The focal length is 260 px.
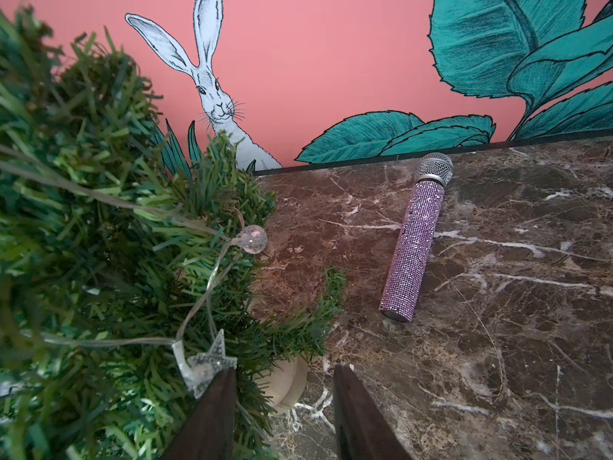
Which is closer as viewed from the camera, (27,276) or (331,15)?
(27,276)

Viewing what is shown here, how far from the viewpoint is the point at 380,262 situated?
374 mm

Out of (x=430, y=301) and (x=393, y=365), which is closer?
(x=393, y=365)

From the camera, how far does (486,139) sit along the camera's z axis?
47.2 centimetres

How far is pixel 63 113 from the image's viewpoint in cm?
8.5

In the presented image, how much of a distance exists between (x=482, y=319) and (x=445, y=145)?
11.78 inches

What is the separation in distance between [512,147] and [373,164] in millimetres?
200

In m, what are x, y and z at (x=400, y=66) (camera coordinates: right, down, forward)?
(0.135, -0.224, 0.402)

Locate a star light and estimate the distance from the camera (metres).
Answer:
[212, 360], 0.115 metres

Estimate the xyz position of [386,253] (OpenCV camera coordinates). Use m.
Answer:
(0.112, 0.032, 0.380)

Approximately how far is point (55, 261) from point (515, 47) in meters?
0.516

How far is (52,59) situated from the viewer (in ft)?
0.287

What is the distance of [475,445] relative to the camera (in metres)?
0.253

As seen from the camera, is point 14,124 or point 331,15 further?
point 331,15

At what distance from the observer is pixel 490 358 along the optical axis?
0.288 metres

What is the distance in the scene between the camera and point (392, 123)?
471mm

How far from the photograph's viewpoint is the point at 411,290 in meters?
0.311

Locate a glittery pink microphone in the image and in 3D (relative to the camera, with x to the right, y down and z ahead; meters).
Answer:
[413,242], at (0.131, 0.016, 0.338)

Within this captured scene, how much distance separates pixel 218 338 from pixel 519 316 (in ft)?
1.082

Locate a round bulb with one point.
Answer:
[254, 239]
